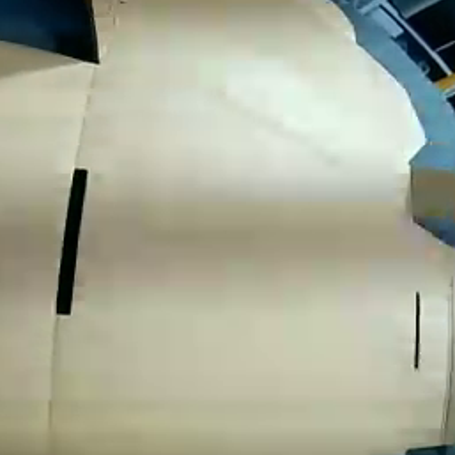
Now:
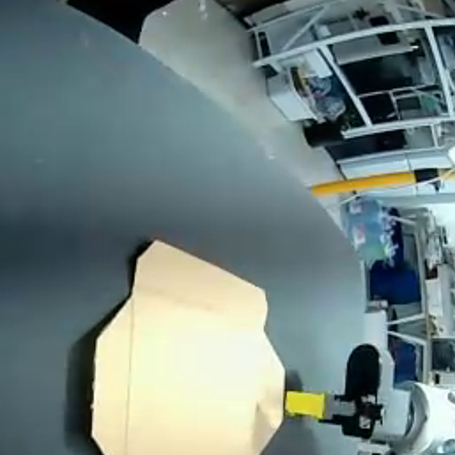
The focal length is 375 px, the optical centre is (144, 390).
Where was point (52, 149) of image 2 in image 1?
out of view
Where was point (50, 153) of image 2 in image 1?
out of view
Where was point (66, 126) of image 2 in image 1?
out of view
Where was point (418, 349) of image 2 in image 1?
out of view
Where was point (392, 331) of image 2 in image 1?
out of view
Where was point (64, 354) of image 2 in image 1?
out of view
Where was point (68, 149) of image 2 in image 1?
out of view
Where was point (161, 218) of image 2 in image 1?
out of view
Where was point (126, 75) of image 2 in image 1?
out of view
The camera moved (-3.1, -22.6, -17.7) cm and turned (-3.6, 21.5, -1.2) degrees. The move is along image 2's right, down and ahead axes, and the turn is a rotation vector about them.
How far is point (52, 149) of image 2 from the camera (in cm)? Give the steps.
In image 1: out of view, so can't triangulate
Depth by eye ≈ 20.1 cm
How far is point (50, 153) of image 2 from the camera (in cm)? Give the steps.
In image 1: out of view, so can't triangulate
Depth by eye ≈ 20.1 cm
